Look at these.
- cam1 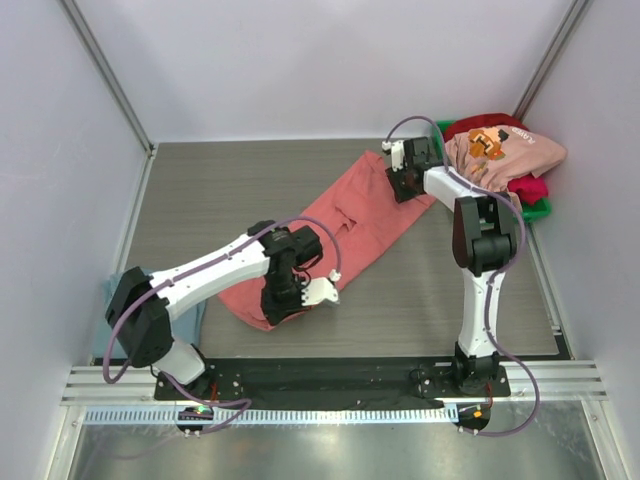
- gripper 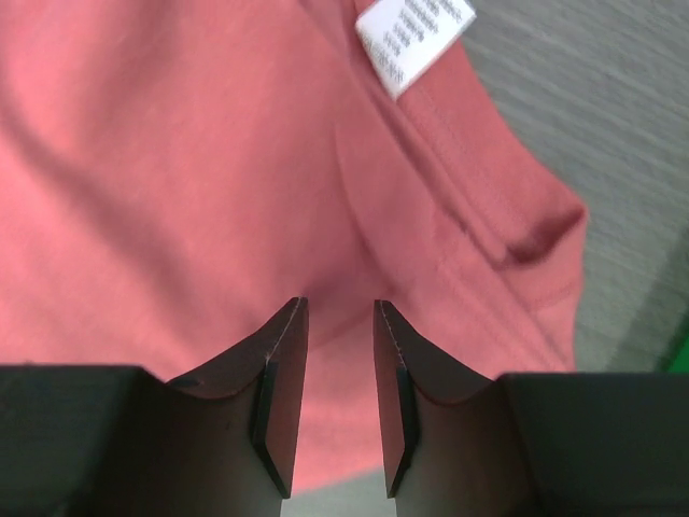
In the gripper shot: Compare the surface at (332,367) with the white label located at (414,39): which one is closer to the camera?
white label located at (414,39)
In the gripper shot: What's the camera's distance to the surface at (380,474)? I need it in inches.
7.3
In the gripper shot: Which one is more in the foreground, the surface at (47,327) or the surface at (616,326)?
surface at (47,327)
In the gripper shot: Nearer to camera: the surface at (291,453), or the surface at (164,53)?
surface at (291,453)
